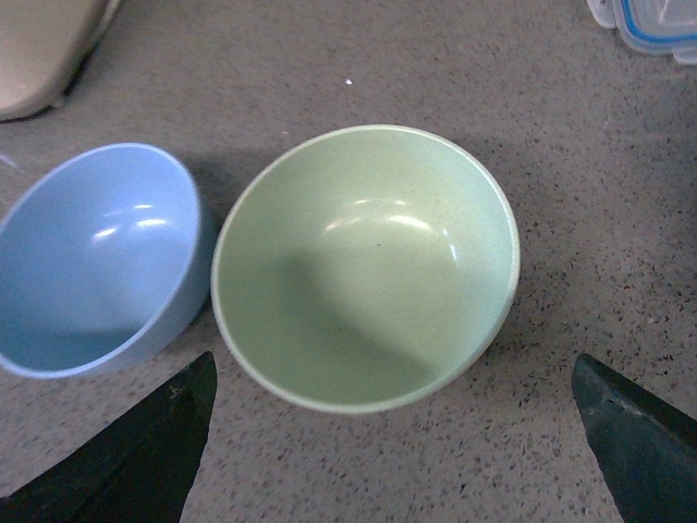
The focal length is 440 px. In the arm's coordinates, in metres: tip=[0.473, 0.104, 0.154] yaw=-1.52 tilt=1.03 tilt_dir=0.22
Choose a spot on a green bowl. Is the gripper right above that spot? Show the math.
Green bowl: pixel (366, 260)
Spot straight below the gripper: (431, 429)
Gap right in the picture: about -0.029 m
Gap up in the picture: about 0.086 m
Picture right, in the arm's axes = (cos(yaw), sin(yaw)) = (cos(-1.52), sin(-1.52)) = (0.051, -0.999)
Picture up, in the arm's axes = (-sin(yaw), cos(yaw)) = (0.999, 0.051)
Move = gap right * picture right + gap up * picture up = -0.029 * (0.051, -0.999) + 0.086 * (0.999, 0.051) = (0.084, 0.033) m
Goal = tip + move = (0.473, 0.104) + (0.084, 0.033) = (0.557, 0.137) m
Distance to move = sqrt(0.084^2 + 0.033^2) = 0.090 m
Lined up (within 0.02 m)? 0.090 >= 0.02, so no
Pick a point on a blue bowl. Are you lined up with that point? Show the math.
Blue bowl: pixel (107, 244)
Spot straight below the gripper: (431, 429)
Gap right in the picture: about -0.197 m
Gap up in the picture: about 0.112 m
Picture right, in the arm's axes = (cos(yaw), sin(yaw)) = (cos(-1.52), sin(-1.52)) = (0.051, -0.999)
Picture up, in the arm's axes = (-sin(yaw), cos(yaw)) = (0.999, 0.051)
Move = gap right * picture right + gap up * picture up = -0.197 * (0.051, -0.999) + 0.112 * (0.999, 0.051) = (0.102, 0.203) m
Goal = tip + move = (0.473, 0.104) + (0.102, 0.203) = (0.575, 0.307) m
Distance to move = sqrt(0.102^2 + 0.203^2) = 0.227 m
Lined up (within 0.02 m)? 0.227 >= 0.02, so no
